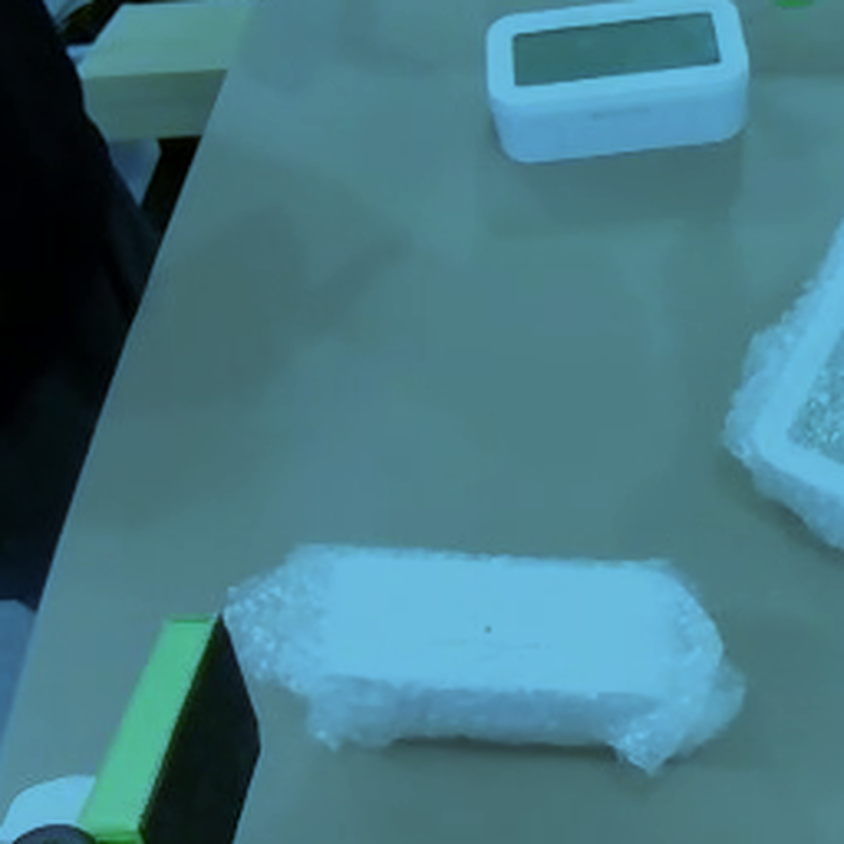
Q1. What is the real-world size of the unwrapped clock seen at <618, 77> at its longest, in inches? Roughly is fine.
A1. About 5 inches

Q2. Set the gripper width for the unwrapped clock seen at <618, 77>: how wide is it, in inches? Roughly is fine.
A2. About 3 inches

